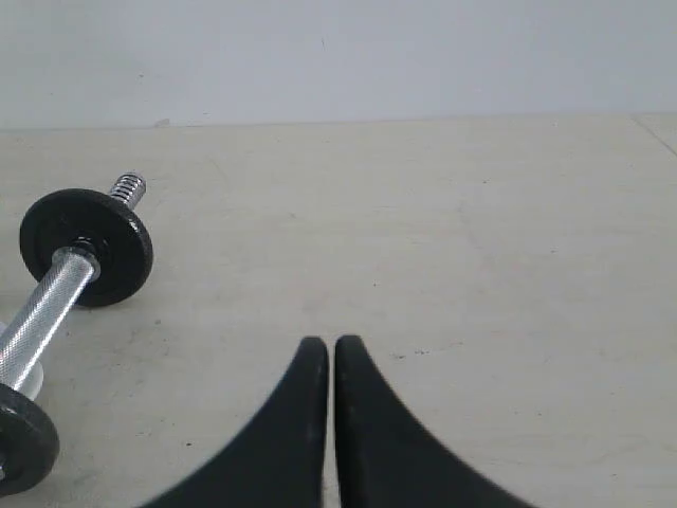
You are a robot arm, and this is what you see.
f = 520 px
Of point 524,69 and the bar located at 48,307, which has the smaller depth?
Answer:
Going with the bar located at 48,307.
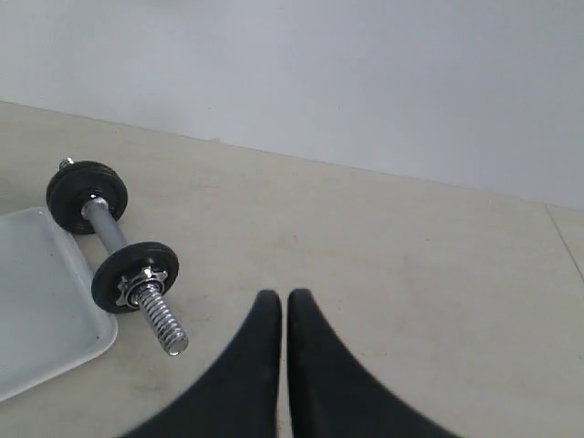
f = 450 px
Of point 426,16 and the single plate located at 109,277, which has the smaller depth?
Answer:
Going with the single plate located at 109,277.
